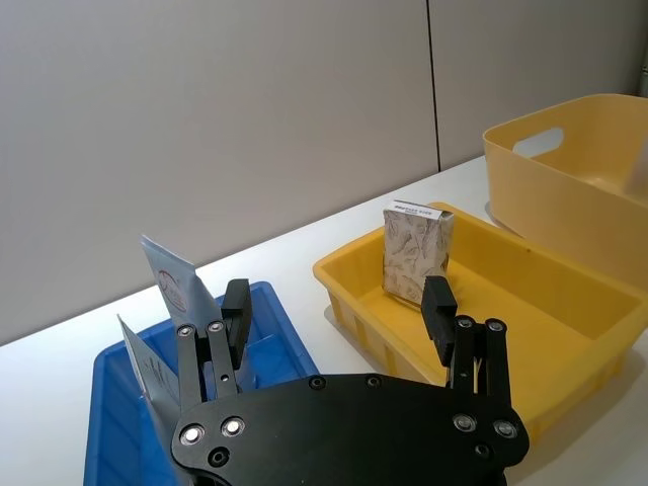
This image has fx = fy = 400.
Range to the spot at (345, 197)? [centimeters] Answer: 65.2 cm
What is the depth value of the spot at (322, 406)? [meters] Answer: 0.117 m
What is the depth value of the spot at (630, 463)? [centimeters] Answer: 28.8 cm
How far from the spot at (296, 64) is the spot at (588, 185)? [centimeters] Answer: 36.7 cm
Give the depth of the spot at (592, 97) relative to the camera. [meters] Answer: 0.528 m
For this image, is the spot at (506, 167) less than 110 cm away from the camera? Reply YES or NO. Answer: YES
